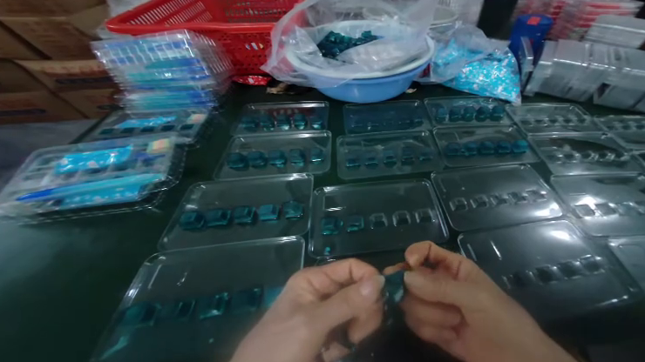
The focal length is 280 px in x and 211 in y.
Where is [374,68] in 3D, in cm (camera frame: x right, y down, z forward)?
(6.9, -21.8, 36.7)

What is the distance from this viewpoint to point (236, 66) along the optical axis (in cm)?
55.6

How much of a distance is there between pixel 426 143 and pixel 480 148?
86mm

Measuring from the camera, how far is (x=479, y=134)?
0.408 m

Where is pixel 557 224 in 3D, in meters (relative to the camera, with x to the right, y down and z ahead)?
(0.274, 0.076, 0.293)

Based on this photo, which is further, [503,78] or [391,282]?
[503,78]

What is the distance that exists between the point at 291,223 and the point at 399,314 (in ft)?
0.605

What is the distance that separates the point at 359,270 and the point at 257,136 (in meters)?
0.339

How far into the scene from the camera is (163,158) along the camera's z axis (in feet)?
1.391

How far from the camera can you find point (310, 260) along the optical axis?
0.333m

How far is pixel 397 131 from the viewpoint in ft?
1.461

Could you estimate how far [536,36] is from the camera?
443mm

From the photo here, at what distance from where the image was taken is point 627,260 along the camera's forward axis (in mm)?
261

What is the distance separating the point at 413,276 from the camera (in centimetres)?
21.8

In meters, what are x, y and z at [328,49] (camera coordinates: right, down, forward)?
(0.002, -0.323, 0.473)

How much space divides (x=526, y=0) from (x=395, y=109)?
31.62 inches

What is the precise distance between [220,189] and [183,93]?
0.836ft

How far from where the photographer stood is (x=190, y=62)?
488mm

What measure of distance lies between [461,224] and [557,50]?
0.509 m
